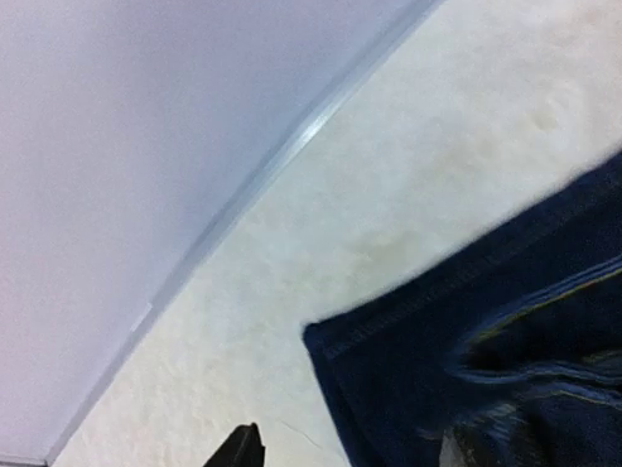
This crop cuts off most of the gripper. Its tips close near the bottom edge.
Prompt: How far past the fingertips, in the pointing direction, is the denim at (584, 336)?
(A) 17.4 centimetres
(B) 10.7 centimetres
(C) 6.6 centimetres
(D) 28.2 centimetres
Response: (C) 6.6 centimetres

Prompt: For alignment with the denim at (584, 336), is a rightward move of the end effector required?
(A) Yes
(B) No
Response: (A) Yes

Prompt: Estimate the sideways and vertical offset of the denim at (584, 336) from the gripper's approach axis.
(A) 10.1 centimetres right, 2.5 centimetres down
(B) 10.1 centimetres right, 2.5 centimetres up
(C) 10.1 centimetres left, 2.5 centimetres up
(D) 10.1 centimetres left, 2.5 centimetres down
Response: (A) 10.1 centimetres right, 2.5 centimetres down

